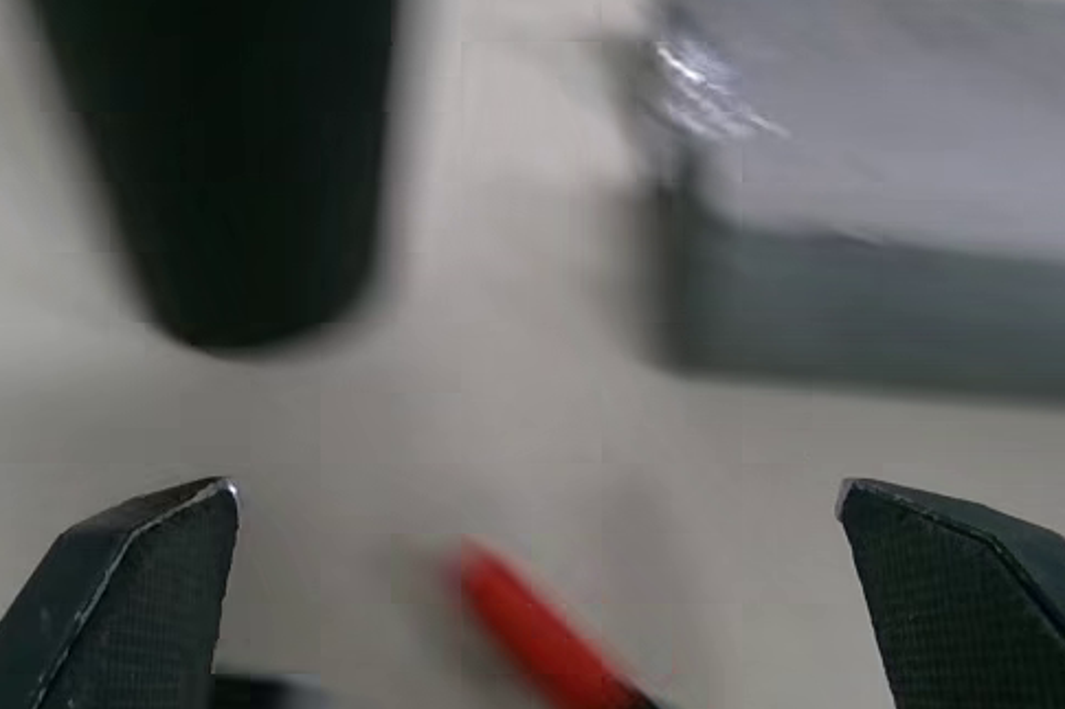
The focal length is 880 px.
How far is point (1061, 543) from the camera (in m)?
0.07
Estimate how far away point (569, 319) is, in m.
0.19
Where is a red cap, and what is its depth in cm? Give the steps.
Pixel: (565, 668)
Edges: (514, 661), (559, 616)
Size in the image = √((559 − 514)² + (661 − 616)²) = 64 px
Actual size ≈ 1.0 cm
Depth = focal length × actual size / size in the image = 880 × 1.0 / 64 = 13.8 cm
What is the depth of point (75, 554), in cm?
7.1
